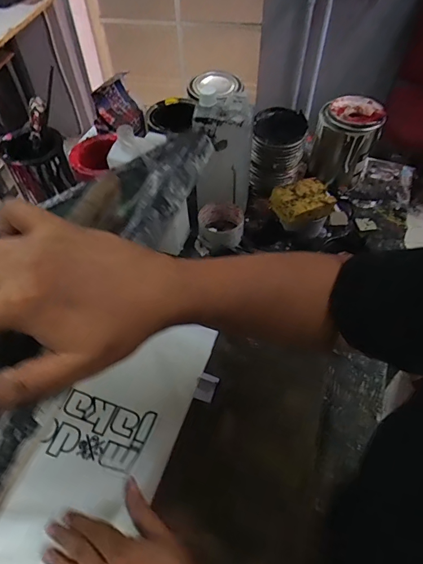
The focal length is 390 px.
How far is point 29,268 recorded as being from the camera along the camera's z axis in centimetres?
23.1

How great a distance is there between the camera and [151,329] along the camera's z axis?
261 mm

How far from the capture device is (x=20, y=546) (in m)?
0.42

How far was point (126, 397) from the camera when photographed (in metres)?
0.57

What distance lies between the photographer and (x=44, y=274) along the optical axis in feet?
0.75

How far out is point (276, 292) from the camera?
36.3 centimetres

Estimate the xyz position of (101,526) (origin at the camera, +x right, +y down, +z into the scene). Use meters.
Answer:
(-0.108, 0.240, 0.385)

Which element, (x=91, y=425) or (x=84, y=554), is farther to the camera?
(x=91, y=425)

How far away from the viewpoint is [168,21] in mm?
2034

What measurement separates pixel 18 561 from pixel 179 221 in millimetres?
503

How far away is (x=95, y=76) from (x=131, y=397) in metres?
2.22

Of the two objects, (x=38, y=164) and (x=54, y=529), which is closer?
(x=54, y=529)

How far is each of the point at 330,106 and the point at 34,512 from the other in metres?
0.79

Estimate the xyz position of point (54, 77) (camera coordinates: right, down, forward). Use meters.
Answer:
(-0.852, -1.109, 2.124)

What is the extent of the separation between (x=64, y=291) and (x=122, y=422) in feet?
1.23

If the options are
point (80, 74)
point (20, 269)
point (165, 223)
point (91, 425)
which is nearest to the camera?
point (20, 269)

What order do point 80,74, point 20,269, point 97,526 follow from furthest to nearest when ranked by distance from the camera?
point 80,74
point 97,526
point 20,269

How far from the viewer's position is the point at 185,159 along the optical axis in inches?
14.61

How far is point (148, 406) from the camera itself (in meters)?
0.57

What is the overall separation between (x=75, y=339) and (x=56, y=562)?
0.29 meters

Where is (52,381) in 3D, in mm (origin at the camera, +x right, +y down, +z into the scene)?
(-90, 56, 221)

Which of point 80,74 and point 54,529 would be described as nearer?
point 54,529

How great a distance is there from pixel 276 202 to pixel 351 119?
214 mm
